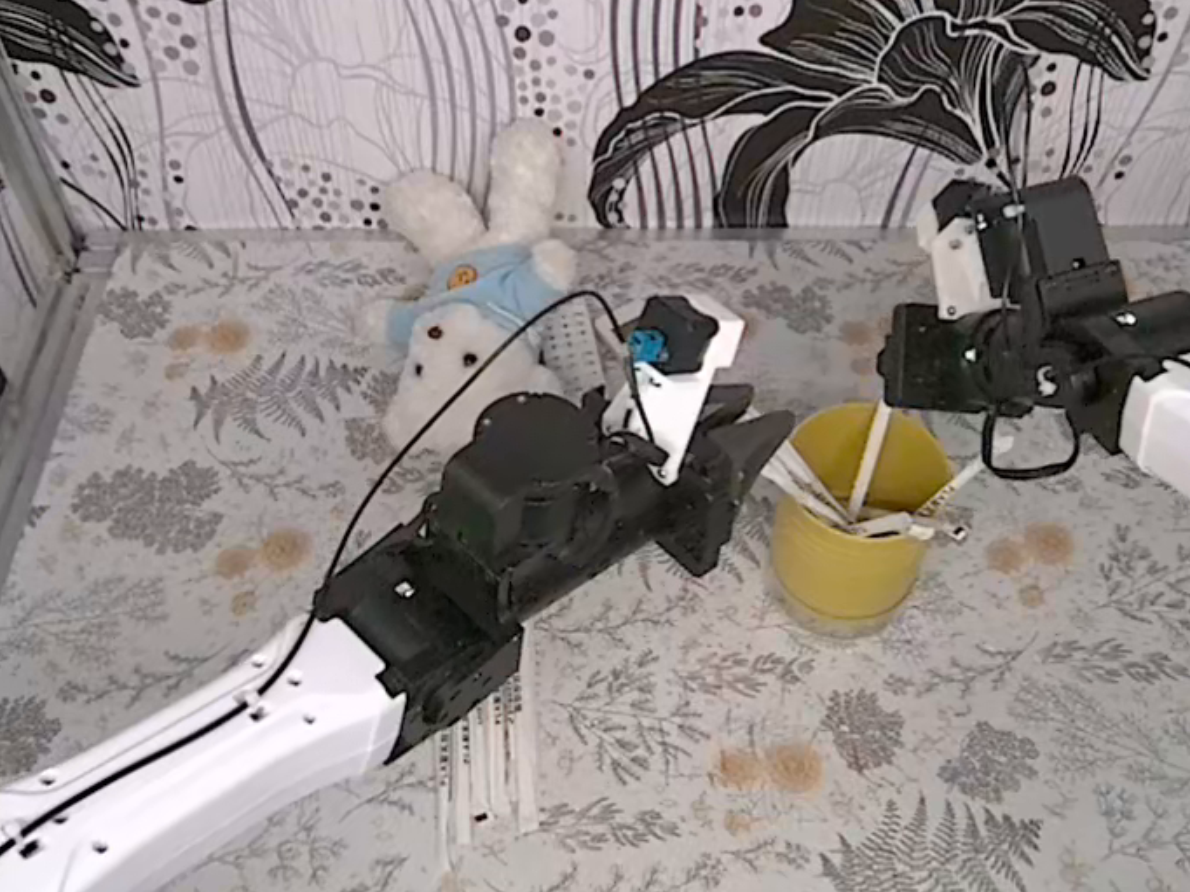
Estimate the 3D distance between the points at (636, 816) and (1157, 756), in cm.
37.4
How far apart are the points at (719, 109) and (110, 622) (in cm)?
68.5
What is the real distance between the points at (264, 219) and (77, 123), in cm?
19.1
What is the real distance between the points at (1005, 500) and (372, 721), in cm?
66.1
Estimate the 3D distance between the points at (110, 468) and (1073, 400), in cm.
78.9
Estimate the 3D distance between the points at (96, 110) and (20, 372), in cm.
26.0
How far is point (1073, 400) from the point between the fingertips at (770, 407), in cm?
16.8
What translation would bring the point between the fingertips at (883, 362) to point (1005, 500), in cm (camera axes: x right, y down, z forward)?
13.1, 11.4, 14.0
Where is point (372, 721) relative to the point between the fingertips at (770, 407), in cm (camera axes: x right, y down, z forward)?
-19.3, 12.4, -19.6
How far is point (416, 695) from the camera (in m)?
0.556
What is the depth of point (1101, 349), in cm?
62.8
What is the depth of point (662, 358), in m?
0.616
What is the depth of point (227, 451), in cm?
108.3
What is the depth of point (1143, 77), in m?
1.147
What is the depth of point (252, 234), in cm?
126.4
